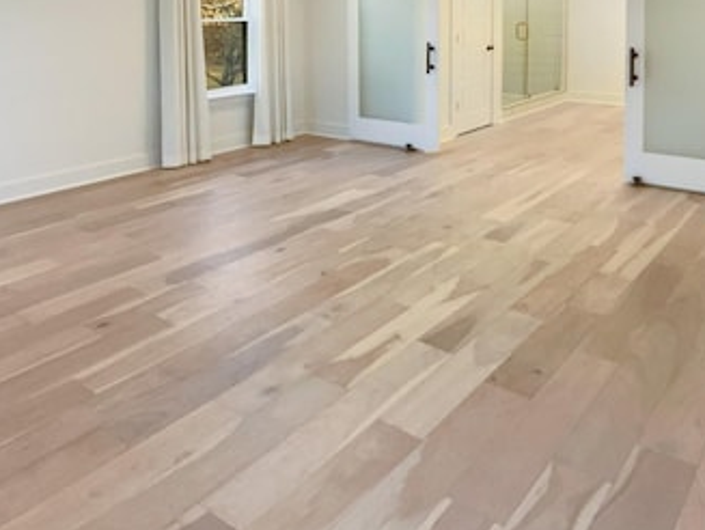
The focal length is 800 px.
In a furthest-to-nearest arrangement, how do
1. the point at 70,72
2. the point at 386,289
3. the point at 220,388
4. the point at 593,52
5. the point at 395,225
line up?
the point at 593,52, the point at 70,72, the point at 395,225, the point at 386,289, the point at 220,388

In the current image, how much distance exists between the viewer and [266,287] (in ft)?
14.0

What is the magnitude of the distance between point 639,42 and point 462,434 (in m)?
4.65

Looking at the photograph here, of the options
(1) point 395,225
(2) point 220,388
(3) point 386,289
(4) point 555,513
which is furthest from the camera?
(1) point 395,225

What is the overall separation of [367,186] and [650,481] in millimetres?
4327

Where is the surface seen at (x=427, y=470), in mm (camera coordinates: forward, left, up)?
(2573, -240, -661)

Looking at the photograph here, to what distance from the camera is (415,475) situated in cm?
255

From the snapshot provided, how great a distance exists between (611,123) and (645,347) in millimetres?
6844

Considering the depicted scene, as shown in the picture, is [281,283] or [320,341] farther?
[281,283]

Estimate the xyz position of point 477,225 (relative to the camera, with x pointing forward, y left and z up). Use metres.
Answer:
(5.43, -0.84, 0.27)

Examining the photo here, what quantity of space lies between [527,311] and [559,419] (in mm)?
1073

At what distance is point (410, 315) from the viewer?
12.7ft

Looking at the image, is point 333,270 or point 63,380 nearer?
point 63,380

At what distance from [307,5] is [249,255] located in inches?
185

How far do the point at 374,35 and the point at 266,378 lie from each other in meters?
5.80

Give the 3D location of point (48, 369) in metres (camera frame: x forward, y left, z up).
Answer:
(3.30, 1.28, -0.44)

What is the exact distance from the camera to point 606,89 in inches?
458

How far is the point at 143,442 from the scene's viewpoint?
8.99 feet

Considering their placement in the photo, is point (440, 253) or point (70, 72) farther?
point (70, 72)

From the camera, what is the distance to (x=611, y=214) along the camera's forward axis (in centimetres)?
569

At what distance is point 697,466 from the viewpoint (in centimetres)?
260

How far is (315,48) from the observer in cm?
869

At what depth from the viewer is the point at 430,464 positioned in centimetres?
261
